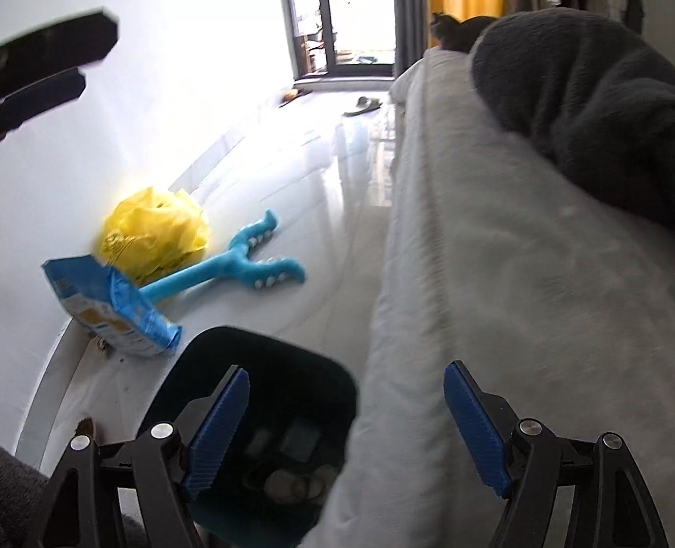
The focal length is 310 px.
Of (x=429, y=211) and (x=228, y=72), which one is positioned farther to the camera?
(x=228, y=72)

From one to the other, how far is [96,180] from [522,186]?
1013mm

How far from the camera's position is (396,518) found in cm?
9.9

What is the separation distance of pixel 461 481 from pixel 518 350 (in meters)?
0.067

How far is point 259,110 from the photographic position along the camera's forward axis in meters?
1.566

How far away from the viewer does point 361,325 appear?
2.171 feet

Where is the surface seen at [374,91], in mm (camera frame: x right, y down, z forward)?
(229, -1177, 1756)

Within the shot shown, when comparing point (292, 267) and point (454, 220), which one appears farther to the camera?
point (292, 267)

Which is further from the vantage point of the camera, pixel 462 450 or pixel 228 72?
pixel 228 72

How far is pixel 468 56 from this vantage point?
641 mm

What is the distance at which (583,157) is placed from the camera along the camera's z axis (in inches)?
7.71

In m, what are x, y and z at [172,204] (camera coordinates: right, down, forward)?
(-0.499, -0.212, 0.834)

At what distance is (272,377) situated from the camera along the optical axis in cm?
39.3

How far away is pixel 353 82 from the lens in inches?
70.45

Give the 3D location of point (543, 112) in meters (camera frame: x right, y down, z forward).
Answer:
(0.205, -0.165, 0.231)

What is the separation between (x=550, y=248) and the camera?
166mm

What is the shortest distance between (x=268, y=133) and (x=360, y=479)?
5.206ft

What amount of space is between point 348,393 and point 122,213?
864mm

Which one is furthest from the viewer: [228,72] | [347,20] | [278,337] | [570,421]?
[347,20]

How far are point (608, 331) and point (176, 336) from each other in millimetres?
779

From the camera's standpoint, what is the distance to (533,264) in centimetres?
16.1

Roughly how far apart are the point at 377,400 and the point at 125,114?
107.8cm

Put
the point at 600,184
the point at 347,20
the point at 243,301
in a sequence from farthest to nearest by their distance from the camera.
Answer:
the point at 347,20, the point at 243,301, the point at 600,184
